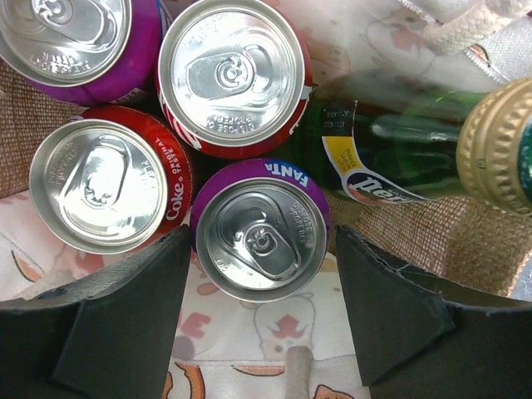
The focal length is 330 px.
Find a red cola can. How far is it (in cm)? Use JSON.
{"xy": [233, 86], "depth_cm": 11.9}
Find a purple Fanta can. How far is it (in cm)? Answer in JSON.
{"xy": [261, 216], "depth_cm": 12.9}
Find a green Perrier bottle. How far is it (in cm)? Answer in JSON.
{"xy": [383, 137], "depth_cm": 10.3}
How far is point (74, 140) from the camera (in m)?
0.121
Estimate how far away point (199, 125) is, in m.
0.123
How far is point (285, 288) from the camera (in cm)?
13.5
